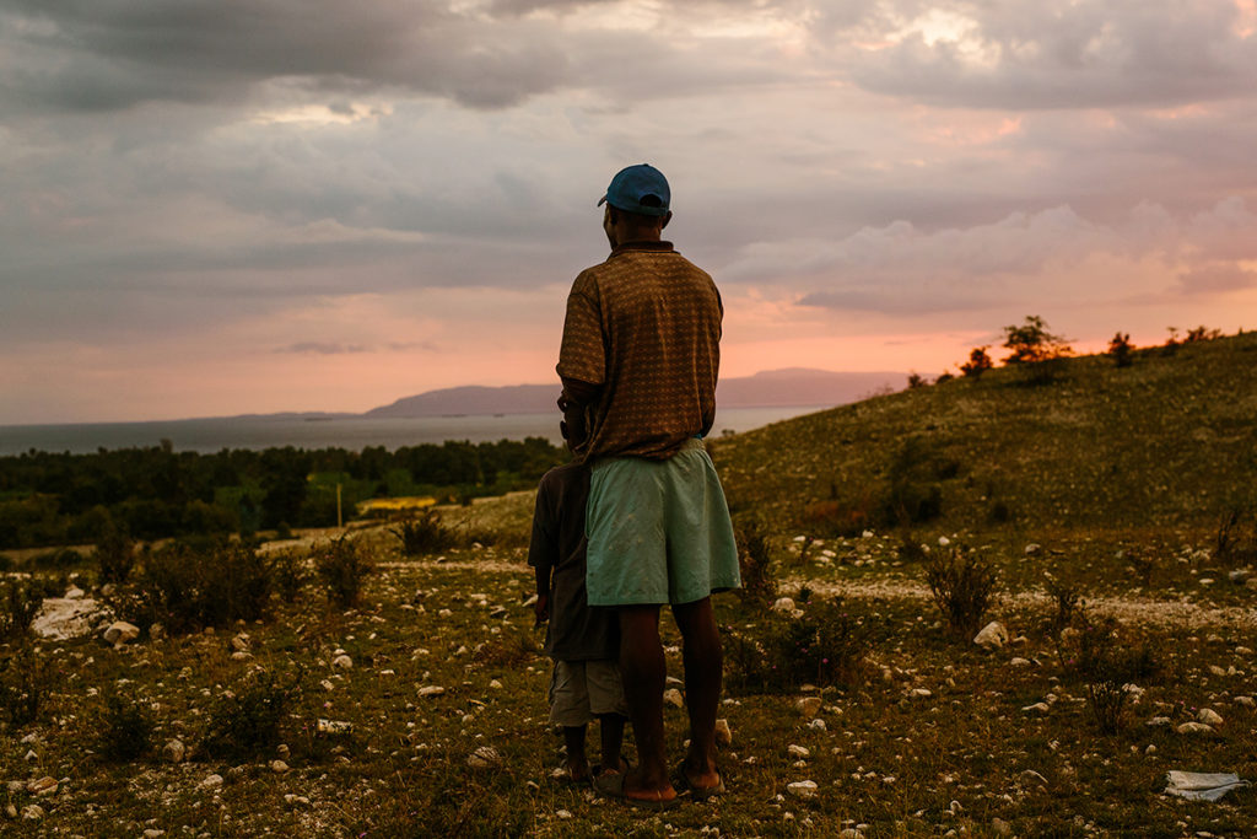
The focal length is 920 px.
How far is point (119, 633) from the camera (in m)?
7.285
